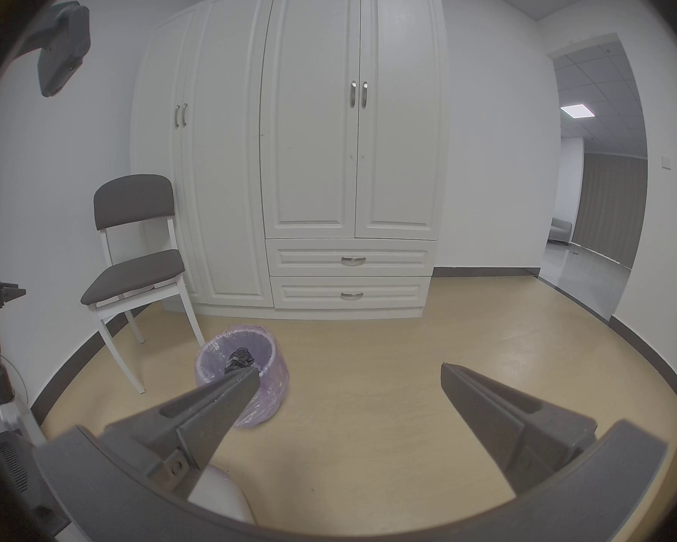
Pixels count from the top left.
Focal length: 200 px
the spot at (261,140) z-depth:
0.688 metres
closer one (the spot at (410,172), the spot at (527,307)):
The spot at (410,172)
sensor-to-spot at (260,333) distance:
0.585 metres
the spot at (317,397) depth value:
0.619 metres
